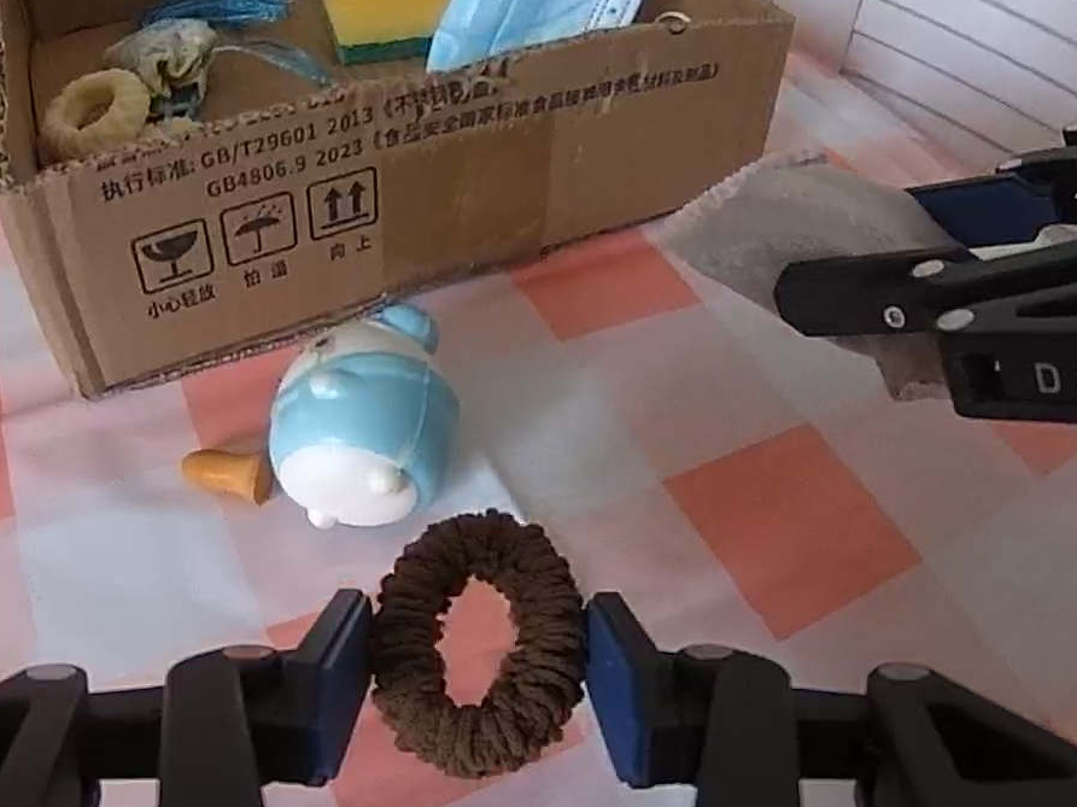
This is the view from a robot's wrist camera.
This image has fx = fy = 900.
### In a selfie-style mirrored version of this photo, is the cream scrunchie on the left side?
No.

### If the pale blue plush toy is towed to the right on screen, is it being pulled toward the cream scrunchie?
No.

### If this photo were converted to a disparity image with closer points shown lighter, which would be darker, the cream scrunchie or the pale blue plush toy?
The cream scrunchie.

